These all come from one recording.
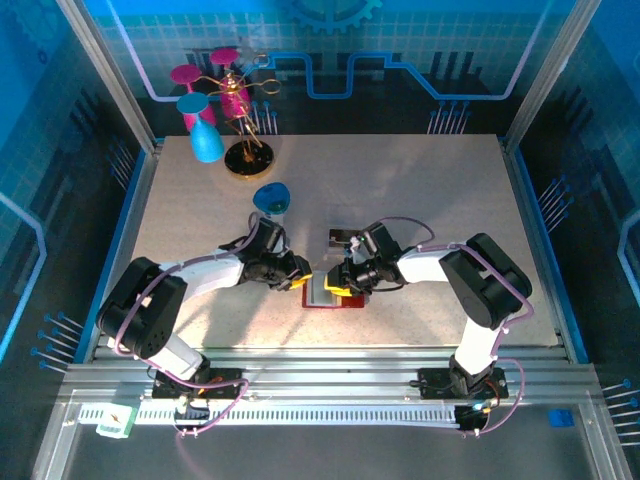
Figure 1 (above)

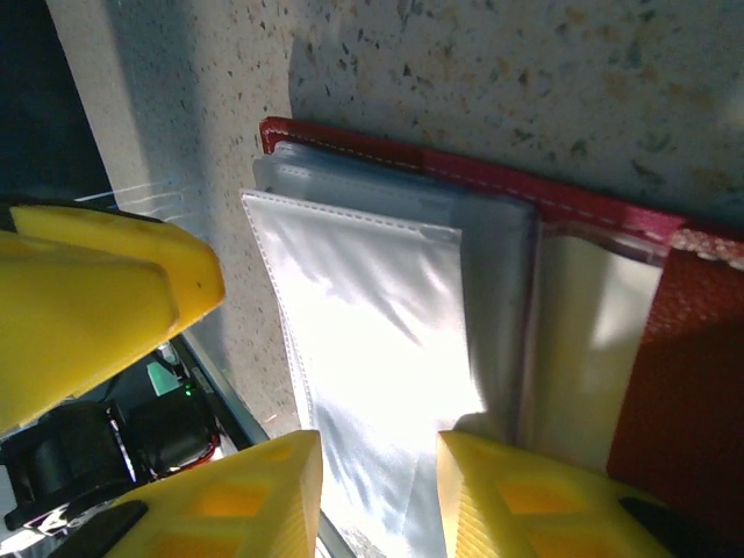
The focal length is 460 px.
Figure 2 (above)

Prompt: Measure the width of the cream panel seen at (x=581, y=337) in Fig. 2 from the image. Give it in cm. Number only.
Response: 1.5

